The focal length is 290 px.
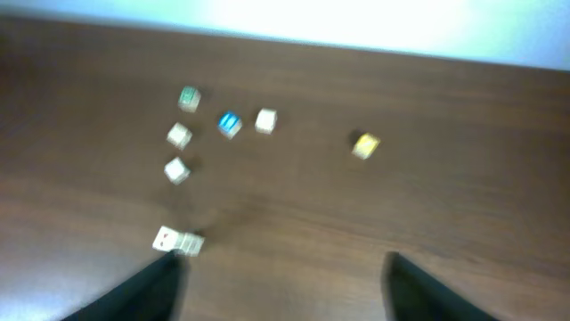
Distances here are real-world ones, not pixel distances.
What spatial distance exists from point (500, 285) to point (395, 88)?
1.326ft

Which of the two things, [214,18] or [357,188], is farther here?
[214,18]

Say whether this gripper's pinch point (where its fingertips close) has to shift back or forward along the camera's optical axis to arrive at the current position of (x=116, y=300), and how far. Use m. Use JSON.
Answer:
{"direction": "back", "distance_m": 0.034}

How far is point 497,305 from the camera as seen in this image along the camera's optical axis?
1.524ft

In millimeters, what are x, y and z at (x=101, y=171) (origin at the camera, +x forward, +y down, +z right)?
(589, 25, -371)

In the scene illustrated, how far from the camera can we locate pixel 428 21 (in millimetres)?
555

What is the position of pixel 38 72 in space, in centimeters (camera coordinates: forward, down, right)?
(69.0, -20.9, -58.8)

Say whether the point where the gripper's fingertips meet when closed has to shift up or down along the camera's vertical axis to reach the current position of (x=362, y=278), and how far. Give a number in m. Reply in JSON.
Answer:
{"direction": "down", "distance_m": 0.168}

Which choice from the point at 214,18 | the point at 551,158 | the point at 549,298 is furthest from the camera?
the point at 214,18

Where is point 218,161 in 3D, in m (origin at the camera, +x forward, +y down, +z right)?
(0.581, 0.005, -0.128)

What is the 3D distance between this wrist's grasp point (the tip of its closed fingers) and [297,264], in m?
0.437

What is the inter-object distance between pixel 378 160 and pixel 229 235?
31.7cm

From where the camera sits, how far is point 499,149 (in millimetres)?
555

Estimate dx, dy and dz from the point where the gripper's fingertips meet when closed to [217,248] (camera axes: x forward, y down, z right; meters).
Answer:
(0.428, 0.126, -0.117)

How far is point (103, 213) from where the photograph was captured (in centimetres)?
55.8

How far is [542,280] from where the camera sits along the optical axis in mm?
473

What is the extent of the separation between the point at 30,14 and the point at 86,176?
1.715ft

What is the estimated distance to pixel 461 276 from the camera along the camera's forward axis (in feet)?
1.582

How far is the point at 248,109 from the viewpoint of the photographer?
2.032 feet

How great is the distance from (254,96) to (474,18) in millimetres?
446

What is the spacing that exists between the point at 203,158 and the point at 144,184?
12.6cm

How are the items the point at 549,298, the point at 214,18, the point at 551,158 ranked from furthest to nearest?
1. the point at 214,18
2. the point at 551,158
3. the point at 549,298

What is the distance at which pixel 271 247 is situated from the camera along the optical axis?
51.8cm

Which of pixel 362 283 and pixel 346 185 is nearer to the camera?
pixel 362 283

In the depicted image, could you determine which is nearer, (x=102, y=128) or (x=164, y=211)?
(x=164, y=211)

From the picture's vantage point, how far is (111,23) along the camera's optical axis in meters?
0.729

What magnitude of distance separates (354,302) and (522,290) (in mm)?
274
